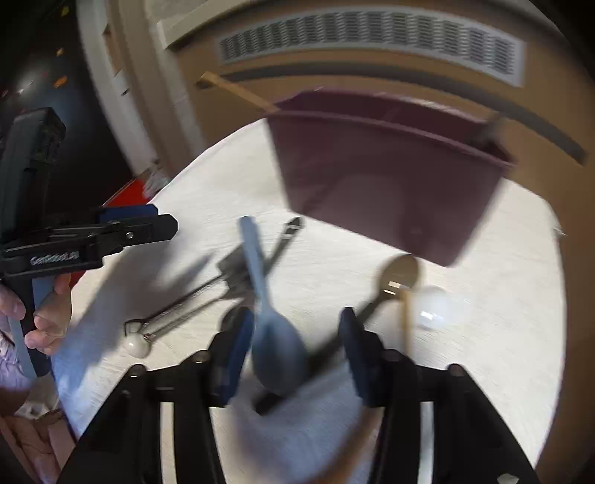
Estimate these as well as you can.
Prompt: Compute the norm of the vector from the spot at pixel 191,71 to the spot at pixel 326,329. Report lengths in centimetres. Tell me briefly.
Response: It's about 70.8 centimetres.

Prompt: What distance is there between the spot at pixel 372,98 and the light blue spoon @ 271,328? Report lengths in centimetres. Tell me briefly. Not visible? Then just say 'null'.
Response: Looks like 20.6 centimetres.

